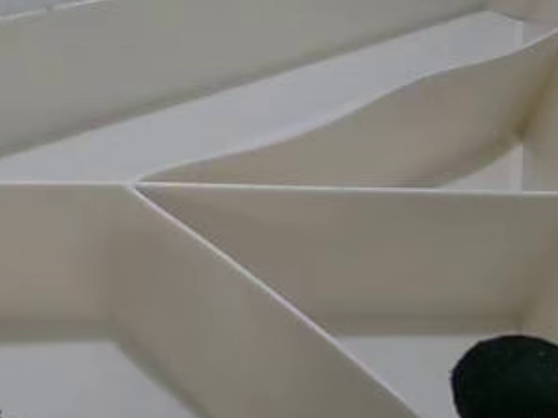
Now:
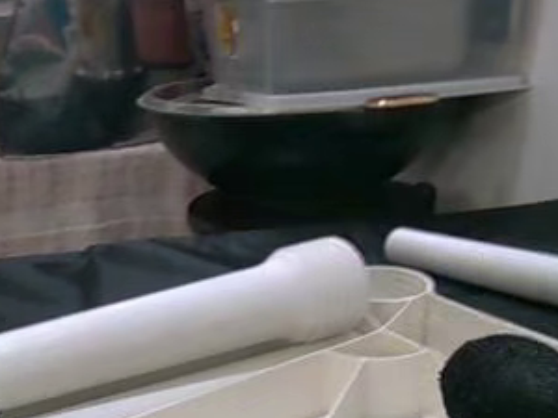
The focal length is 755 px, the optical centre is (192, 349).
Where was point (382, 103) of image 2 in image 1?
out of view
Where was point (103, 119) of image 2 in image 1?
out of view
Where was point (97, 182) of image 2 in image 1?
out of view
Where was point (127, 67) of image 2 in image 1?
out of view
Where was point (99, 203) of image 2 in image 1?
out of view
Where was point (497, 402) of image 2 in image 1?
on the gripper
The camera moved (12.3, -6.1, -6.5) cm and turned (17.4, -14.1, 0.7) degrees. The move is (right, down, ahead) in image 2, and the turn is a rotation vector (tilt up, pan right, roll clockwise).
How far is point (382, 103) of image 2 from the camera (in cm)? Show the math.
Same point in image 1: out of view, so can't triangulate
Estimated depth ≈ 71.0 cm
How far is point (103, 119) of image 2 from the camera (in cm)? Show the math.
Same point in image 1: out of view, so can't triangulate
Estimated depth ≈ 111.2 cm
